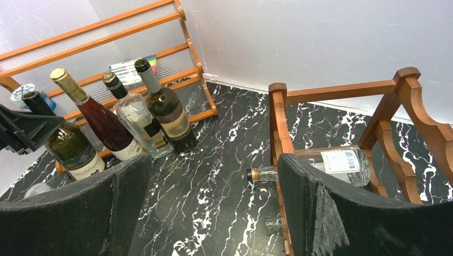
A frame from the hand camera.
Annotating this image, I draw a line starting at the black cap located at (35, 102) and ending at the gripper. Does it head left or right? Right
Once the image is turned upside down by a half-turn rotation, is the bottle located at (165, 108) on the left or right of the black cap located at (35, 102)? Left
